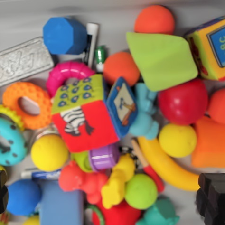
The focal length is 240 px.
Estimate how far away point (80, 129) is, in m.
0.33
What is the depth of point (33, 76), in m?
0.42
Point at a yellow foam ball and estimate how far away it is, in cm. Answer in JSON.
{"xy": [49, 152], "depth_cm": 39.1}
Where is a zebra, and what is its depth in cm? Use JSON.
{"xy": [80, 112], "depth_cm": 31.4}
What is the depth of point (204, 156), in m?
0.42
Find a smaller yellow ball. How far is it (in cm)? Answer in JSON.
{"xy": [178, 139], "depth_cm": 40.6}
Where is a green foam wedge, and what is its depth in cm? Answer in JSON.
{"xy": [163, 59], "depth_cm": 32.2}
